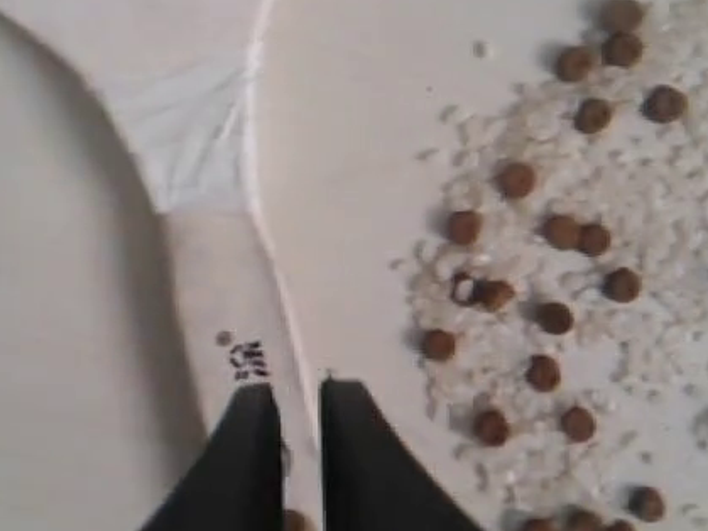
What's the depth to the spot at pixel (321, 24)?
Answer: around 17.3 cm
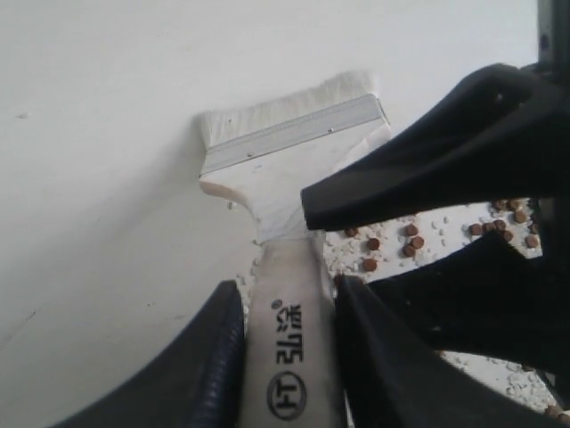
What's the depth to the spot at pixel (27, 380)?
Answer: around 22.6 cm
